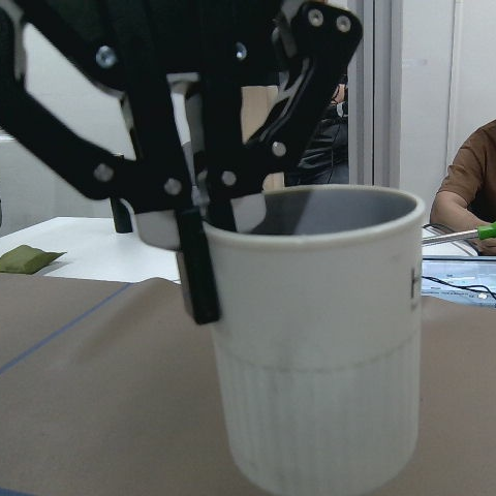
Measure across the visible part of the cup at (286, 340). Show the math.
Actual size ~ 7.8 cm
Endpoints: (214, 340), (419, 340)
Size in pixels = 419 - 214 = 205 px
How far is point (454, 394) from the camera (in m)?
0.47
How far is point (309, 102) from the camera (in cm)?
17.4
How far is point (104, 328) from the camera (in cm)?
63.4
